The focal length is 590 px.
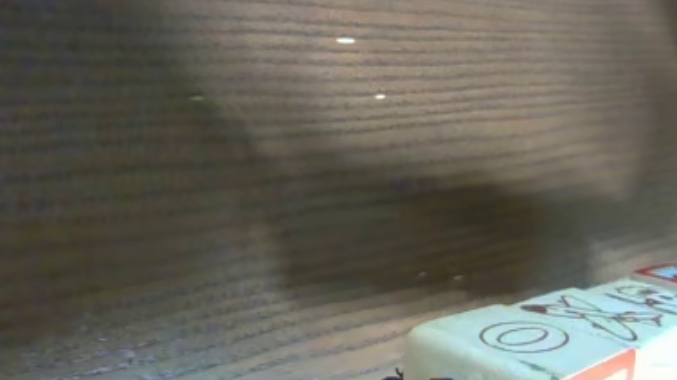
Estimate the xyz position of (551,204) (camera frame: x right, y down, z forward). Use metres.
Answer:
(0.075, 0.005, 0.197)

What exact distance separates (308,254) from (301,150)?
0.027m

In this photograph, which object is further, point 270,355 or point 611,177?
point 611,177

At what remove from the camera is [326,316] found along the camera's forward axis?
154 mm

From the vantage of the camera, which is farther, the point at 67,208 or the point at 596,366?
the point at 67,208

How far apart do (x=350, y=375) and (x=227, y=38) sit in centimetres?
9.2

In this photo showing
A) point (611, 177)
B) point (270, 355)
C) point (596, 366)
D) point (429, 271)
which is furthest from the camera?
point (611, 177)

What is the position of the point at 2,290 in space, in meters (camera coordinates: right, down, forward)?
(-0.065, 0.020, 0.123)

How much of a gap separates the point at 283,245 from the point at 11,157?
60 mm

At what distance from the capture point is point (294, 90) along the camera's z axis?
15.5cm

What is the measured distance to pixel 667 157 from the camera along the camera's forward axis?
0.233 metres

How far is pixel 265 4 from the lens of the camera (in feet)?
0.501

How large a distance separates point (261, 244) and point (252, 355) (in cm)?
2.7

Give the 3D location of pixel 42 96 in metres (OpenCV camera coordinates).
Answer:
(-0.060, -0.019, 0.128)

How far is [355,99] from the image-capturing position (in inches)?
6.41

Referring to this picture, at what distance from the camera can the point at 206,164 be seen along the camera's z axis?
0.468 feet

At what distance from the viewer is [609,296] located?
0.131 metres

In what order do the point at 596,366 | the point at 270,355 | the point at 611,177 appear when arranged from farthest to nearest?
the point at 611,177, the point at 270,355, the point at 596,366

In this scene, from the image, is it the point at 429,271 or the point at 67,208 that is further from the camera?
the point at 429,271

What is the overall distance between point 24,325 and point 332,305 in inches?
2.67

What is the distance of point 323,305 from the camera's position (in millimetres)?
154

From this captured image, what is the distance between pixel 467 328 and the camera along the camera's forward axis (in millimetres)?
103
